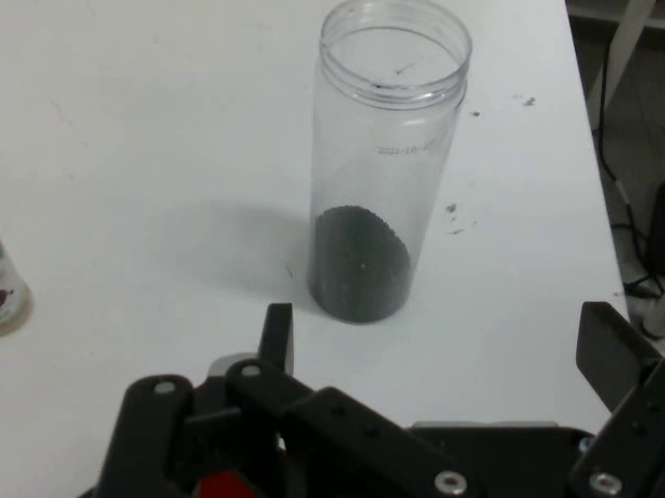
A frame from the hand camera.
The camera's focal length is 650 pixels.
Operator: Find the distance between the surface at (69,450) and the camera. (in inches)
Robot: 13 in
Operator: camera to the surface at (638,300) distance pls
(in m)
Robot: 1.05 m
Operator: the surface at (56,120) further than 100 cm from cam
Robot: no
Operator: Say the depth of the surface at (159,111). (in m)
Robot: 0.48 m
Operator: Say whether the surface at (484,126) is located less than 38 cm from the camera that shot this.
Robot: no
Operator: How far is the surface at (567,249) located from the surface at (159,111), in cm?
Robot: 30 cm
